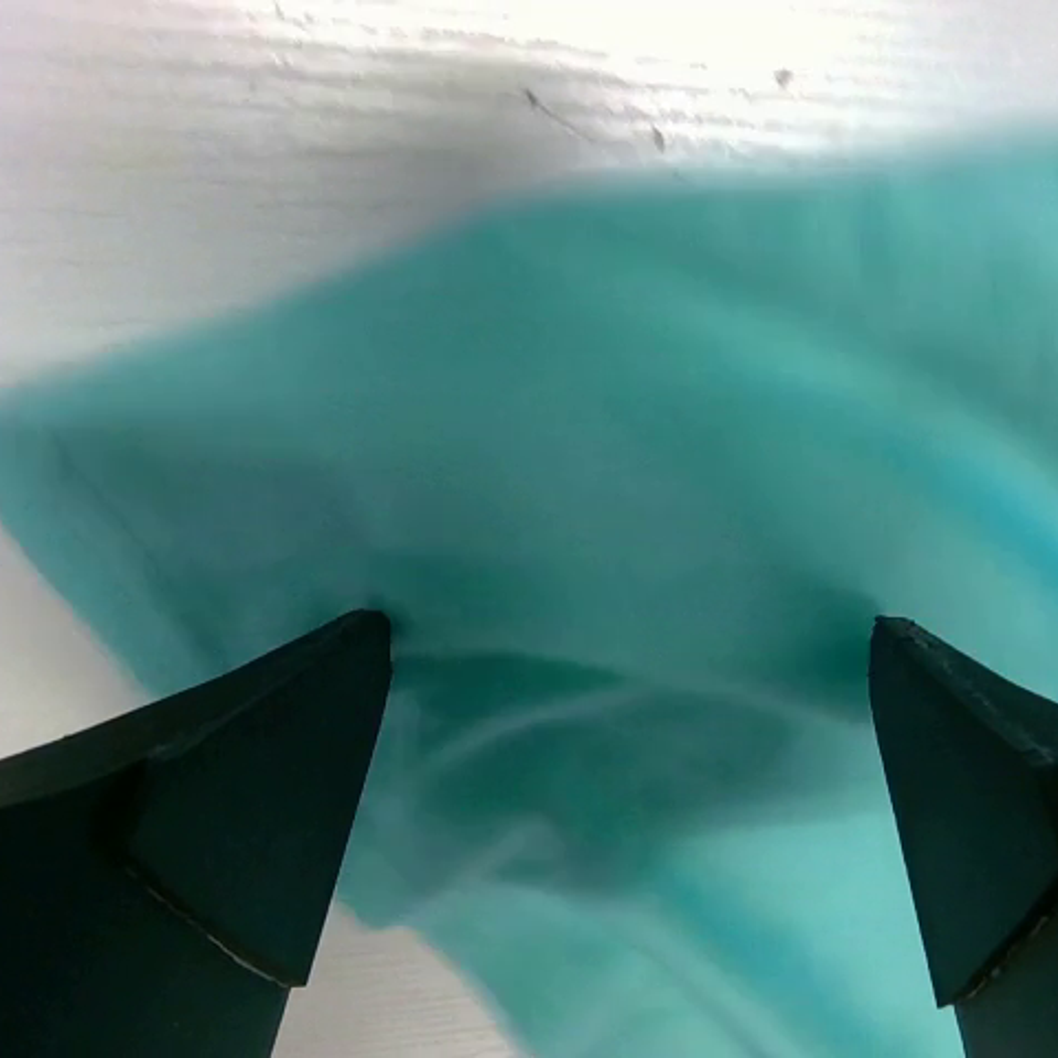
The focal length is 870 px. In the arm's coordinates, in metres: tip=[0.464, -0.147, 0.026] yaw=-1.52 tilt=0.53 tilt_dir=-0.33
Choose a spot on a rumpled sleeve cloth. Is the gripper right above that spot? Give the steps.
Rumpled sleeve cloth: at (695, 483)
Going straight down, the gripper lands at: (617, 615)
Error right in the image: about 0.014 m
Error up in the image: about 0.025 m
Image right, in the arm's axes = (cos(yaw), sin(yaw)) = (cos(-1.52), sin(-1.52)) = (0.051, -0.999)
Image up, in the arm's axes = (-sin(yaw), cos(yaw)) = (0.999, 0.051)
Move = error right * image right + error up * image up = 0.014 * (0.051, -0.999) + 0.025 * (0.999, 0.051) = (0.026, -0.013) m
Target = tip + move = (0.464, -0.147) + (0.026, -0.013) = (0.490, -0.160) m
Length of the move = sqrt(0.026^2 + (-0.013)^2) = 0.029 m
Lined up (within 0.02 m)? 0.029 >= 0.02, so no
